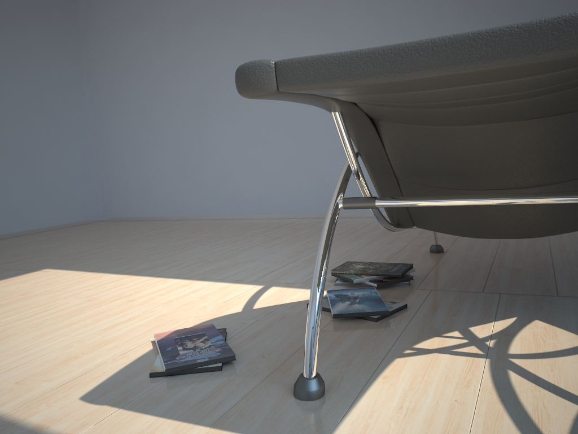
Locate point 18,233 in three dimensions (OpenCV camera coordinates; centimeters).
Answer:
(-266, 16, 493)

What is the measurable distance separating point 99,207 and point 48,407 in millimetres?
4963

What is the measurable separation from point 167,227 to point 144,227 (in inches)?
11.7

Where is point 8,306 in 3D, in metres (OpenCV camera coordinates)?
(-1.22, 0.39, 2.18)

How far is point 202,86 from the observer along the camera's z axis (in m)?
5.03

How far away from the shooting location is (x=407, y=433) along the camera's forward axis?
3.19 feet

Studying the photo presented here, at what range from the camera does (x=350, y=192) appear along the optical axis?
4488 mm

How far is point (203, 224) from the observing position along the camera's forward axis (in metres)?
4.84

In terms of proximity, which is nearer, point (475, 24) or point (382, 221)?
point (382, 221)

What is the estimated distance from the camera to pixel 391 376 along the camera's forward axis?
123cm

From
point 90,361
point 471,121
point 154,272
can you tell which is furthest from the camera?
point 154,272

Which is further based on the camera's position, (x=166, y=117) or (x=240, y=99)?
(x=166, y=117)

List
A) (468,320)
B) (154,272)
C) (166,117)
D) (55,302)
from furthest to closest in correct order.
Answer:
(166,117) → (154,272) → (55,302) → (468,320)

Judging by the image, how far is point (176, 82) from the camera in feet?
16.9

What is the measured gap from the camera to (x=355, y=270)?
2.13 metres

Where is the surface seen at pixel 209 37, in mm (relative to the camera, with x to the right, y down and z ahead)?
(-785, -1768, 4923)

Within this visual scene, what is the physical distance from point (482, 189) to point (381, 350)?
53 centimetres

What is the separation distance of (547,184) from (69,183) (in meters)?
5.18

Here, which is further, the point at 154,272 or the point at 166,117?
the point at 166,117

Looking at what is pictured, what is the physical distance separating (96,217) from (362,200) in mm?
5119

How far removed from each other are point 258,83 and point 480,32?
0.31 m

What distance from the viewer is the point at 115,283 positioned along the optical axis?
2489 millimetres

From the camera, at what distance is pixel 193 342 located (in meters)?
1.48
